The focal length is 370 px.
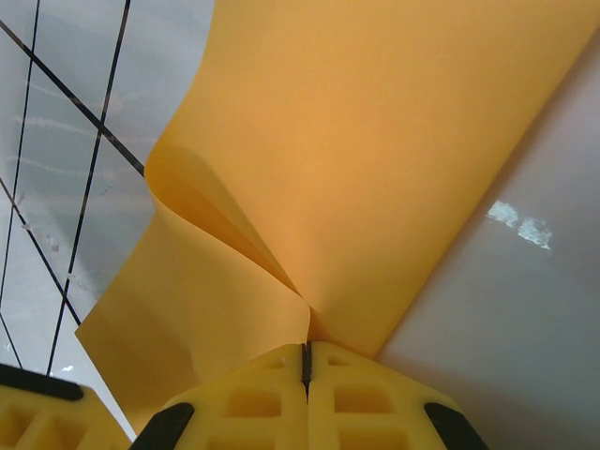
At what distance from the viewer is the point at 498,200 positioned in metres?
0.07

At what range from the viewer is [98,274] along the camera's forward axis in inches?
6.86

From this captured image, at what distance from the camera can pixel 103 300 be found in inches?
6.43

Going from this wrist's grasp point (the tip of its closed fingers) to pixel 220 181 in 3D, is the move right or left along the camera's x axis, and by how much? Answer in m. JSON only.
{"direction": "left", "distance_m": 0.026}

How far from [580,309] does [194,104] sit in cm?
11.5

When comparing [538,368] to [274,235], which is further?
[274,235]

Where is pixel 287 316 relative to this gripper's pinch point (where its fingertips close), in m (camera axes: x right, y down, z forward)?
(-0.005, -0.011, 0.007)

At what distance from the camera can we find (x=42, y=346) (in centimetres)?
23.0

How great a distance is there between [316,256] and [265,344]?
0.107 ft

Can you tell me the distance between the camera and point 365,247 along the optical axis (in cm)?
8.5

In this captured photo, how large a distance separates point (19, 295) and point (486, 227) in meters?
0.30

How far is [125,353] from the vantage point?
0.15 meters

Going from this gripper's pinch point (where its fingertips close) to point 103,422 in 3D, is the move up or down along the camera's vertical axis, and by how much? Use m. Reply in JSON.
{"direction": "down", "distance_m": 0.018}

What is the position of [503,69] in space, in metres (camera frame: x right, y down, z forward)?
(0.037, -0.029, 0.066)

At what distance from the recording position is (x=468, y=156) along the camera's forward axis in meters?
0.07

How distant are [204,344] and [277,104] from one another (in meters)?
0.08

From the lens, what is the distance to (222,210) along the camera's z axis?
0.374ft

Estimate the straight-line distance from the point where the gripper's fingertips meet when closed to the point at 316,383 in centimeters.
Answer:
2.4

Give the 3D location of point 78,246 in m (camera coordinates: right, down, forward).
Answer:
(-0.113, 0.009, 0.188)

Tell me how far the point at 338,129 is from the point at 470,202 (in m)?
0.03

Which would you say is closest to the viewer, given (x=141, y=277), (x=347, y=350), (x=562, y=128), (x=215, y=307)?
(x=562, y=128)

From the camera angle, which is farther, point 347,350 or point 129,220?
point 129,220

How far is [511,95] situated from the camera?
6.6cm

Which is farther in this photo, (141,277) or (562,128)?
(141,277)

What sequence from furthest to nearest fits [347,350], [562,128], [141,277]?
[141,277]
[347,350]
[562,128]

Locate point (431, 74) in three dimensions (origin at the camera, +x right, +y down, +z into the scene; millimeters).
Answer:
(27, -31, 74)

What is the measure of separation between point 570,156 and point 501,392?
4.4cm
